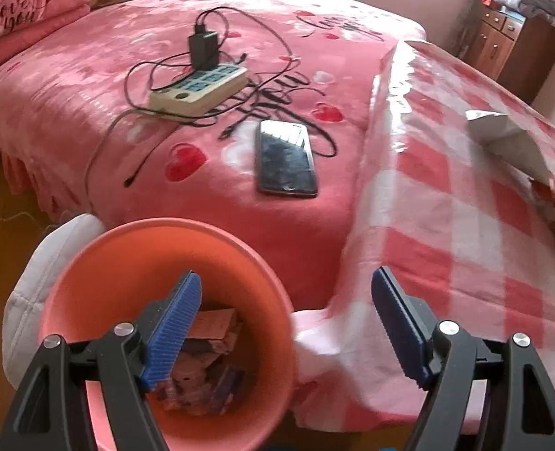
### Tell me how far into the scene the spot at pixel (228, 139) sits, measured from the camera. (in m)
Roughly 0.332m.

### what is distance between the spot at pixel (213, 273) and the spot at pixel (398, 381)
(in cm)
Roughly 21.1cm.

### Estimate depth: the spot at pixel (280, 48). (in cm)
Roughly 54.1cm.

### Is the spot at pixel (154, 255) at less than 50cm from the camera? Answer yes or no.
Yes.

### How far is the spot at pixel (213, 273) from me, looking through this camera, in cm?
Roughly 28.2cm.

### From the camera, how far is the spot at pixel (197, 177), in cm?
Roughly 29.2cm.

